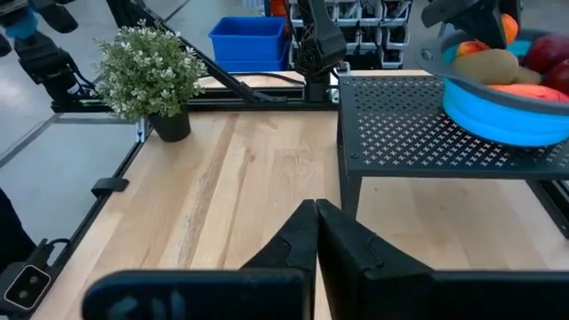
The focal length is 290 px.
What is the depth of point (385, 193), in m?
0.468
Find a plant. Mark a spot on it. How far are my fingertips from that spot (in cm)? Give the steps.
Where the fingertips would meet: at (313, 210), depth ≈ 10.9 cm
Plant: at (151, 71), depth ≈ 46.0 cm
Ahead = object depth − fingertip depth = 46.0 − 10.9 = 35.1 cm
Right of the fingertips ≈ -22.7 cm
Down from the fingertips ≈ -16.4 cm
Straight-line distance = √(ahead² + right² + down²) = √(35.1² + (-22.7)² + (-16.4)²) = 44.9 cm
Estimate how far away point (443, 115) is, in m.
0.387
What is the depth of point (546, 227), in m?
0.407
